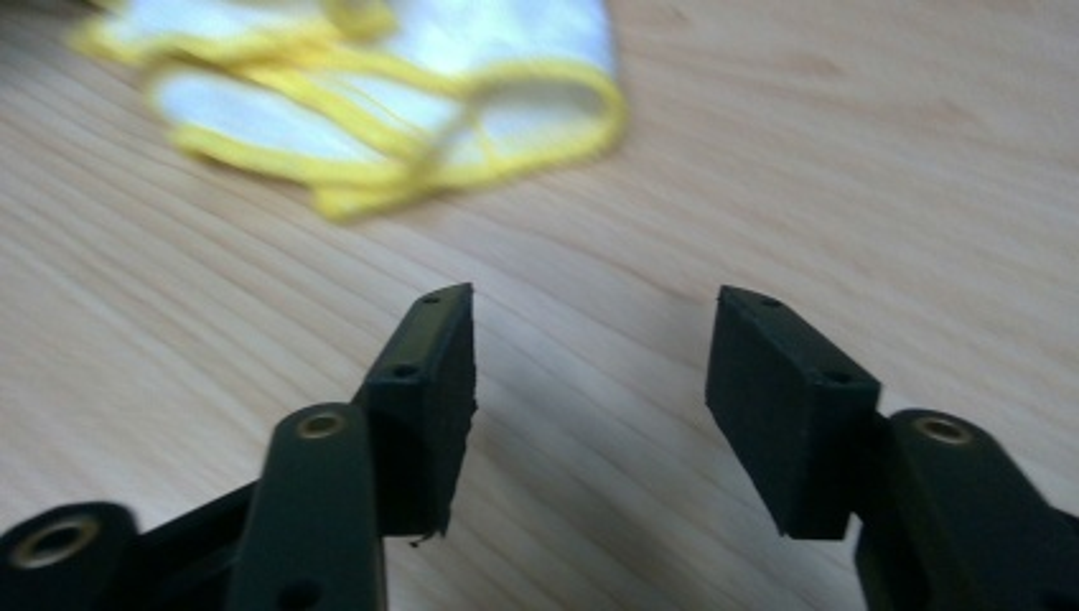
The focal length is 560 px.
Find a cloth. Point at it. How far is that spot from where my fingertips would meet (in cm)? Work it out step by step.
Where the fingertips would meet: pixel (582, 337), depth: about 11.2 cm
Cloth: pixel (398, 100), depth: about 14.9 cm
Ahead = object depth - fingertip depth = 14.9 - 11.2 = 3.7 cm
Right of the fingertips: about -4.7 cm
Down from the fingertips: about -6.2 cm
Total distance = sqrt(ahead^2 + right^2 + down^2) = sqrt(3.7^2 + (-4.7)^2 + (-6.2)^2) = 8.6 cm
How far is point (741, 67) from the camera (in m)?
0.167
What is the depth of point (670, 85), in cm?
16.4
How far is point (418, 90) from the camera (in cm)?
15.2
